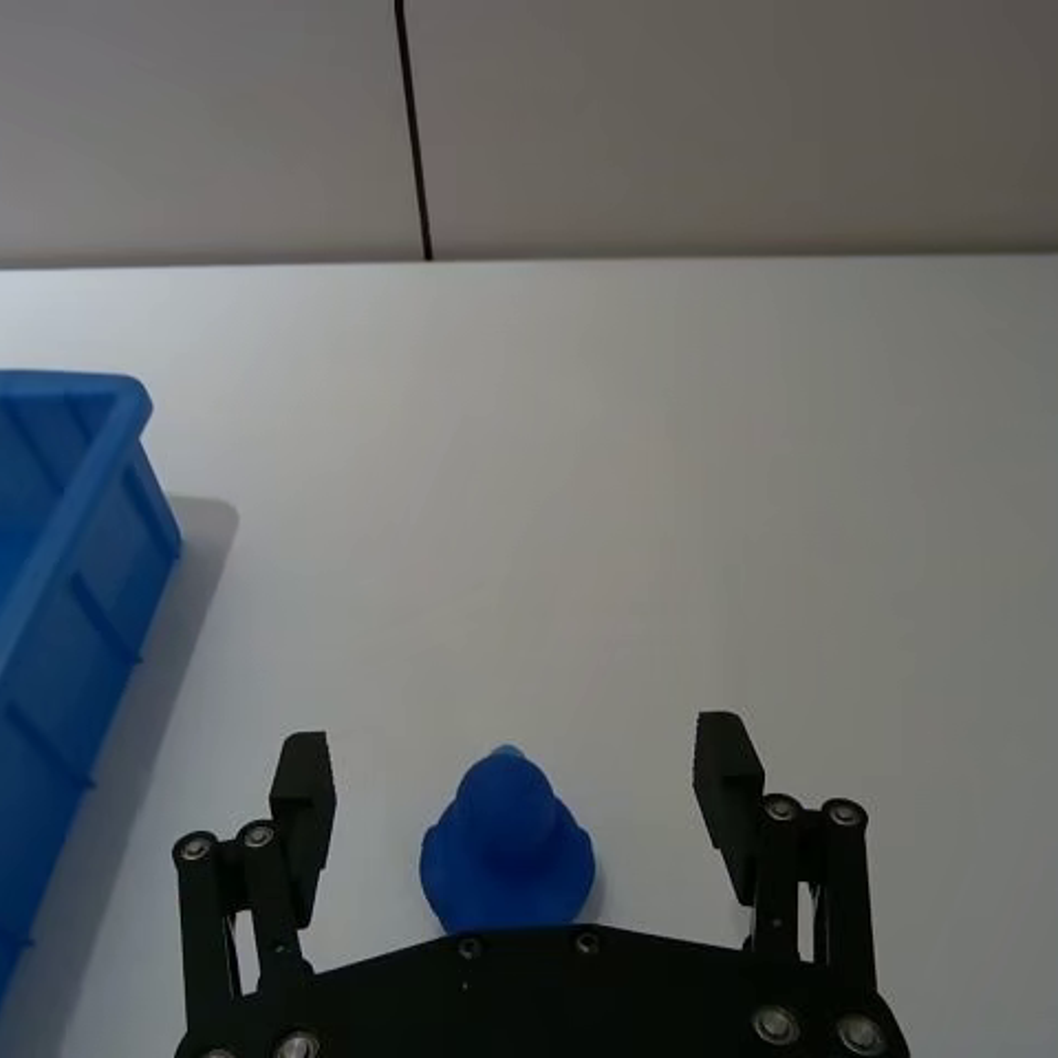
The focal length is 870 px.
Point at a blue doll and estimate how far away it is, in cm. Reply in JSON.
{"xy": [505, 838], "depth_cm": 22.1}
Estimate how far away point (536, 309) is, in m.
0.430
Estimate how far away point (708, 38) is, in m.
0.380
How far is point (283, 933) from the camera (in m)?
0.134
